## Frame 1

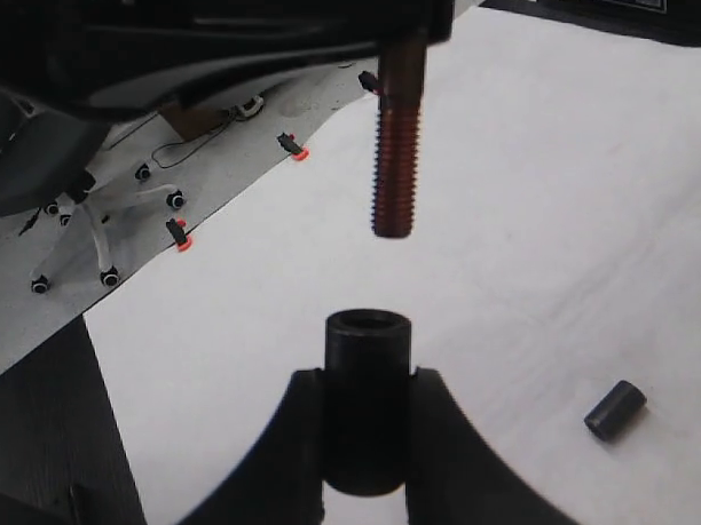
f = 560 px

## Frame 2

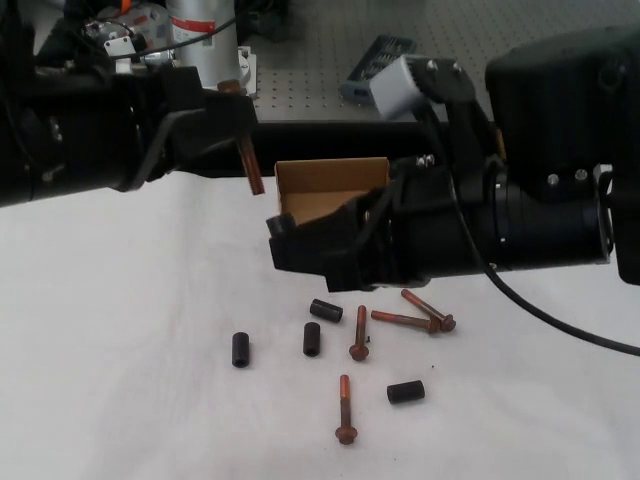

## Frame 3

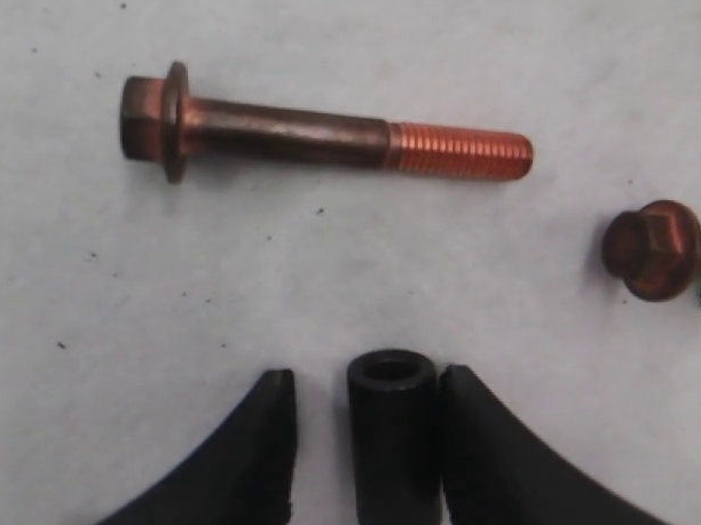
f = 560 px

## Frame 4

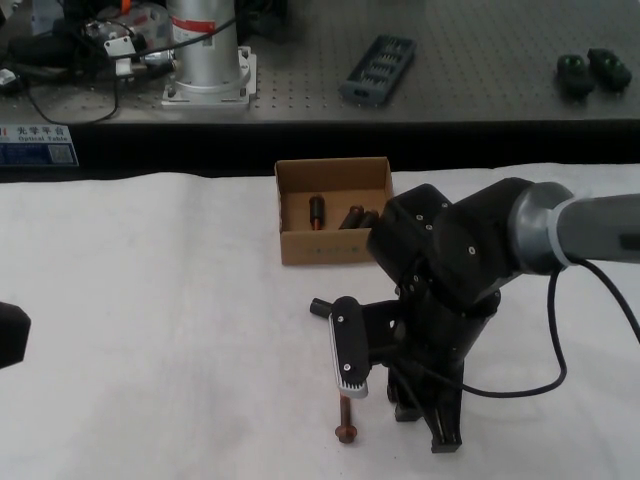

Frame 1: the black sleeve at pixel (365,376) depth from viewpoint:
10 centimeters.
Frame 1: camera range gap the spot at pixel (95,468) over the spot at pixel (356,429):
39 centimeters.
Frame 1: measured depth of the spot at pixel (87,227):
233 centimeters.
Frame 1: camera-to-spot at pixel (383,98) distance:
11 centimeters.
